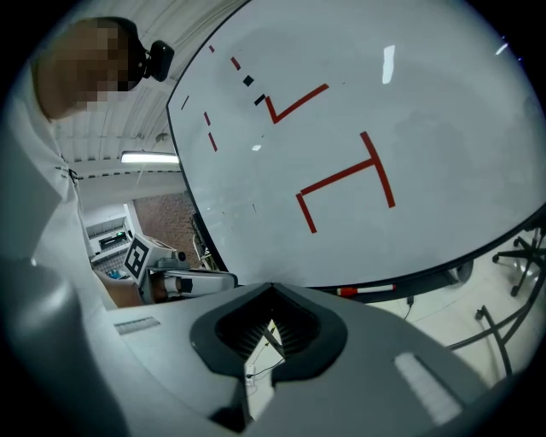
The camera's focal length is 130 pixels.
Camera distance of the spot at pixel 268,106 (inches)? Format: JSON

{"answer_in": 8.1}

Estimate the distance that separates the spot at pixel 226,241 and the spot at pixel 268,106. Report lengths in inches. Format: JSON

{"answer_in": 14.9}

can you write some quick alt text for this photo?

wide-angle view over a gripper of a glossy white surface marked with red lines in a bright room.

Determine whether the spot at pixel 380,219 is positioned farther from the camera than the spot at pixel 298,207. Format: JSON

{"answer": false}

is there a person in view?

yes, on the left side

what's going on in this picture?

a fisheye view past a gripper shows a big white board with red strips and a few dark marks on it, with a person in white off to the left.

